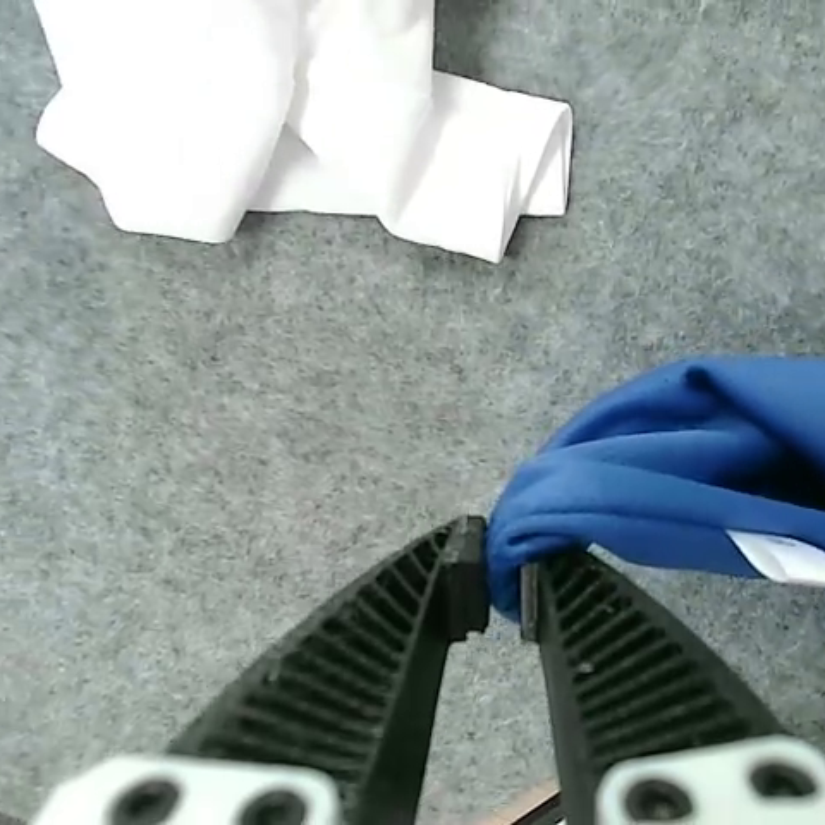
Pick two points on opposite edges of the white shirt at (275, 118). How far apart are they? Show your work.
Physical size ≈ 14.4 cm
Edges: (48, 103), (572, 138)
Size in pixels = √((572 − 48)² + (138 − 103)²) = 525 px
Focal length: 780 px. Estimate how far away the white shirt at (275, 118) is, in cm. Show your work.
Distance from the camera = focal length × physical size ÷ size in pixels = 780 × 14.4 ÷ 525 = 21.4 cm
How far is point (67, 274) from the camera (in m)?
0.229
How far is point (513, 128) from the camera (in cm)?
20.2
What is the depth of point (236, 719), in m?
0.085
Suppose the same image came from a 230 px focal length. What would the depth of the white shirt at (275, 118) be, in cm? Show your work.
Distance from the camera = focal length × physical size ÷ size in pixels = 230 × 14.4 ÷ 525 = 6.3 cm
